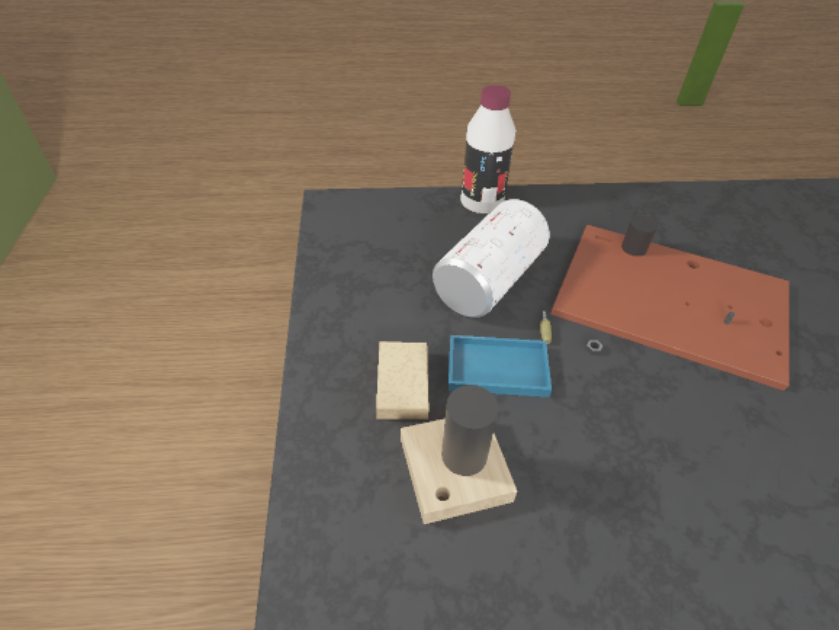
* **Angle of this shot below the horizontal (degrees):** 47
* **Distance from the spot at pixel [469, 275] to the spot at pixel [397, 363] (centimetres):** 10.2
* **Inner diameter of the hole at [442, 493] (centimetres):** 1.1
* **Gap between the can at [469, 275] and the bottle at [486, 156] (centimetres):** 4.9
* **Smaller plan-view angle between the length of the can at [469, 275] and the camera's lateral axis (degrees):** 54
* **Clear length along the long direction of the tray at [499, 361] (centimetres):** 8.1
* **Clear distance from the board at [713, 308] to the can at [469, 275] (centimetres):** 3.2
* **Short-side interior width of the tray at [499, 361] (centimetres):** 4.9
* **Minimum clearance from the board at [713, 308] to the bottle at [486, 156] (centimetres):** 10.0
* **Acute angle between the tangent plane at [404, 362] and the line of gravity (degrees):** 90
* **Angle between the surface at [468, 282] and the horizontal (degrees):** 89
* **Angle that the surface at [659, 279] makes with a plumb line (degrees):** 90
